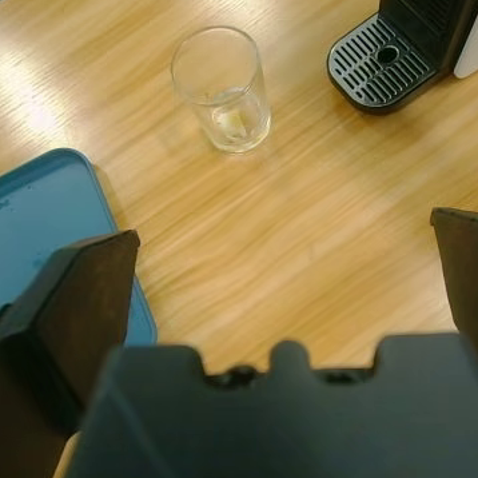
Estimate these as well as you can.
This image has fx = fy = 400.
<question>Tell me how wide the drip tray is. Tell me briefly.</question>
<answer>8.5 centimeters or so.</answer>
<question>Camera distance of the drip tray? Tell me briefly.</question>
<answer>Looks like 35.9 centimeters.</answer>
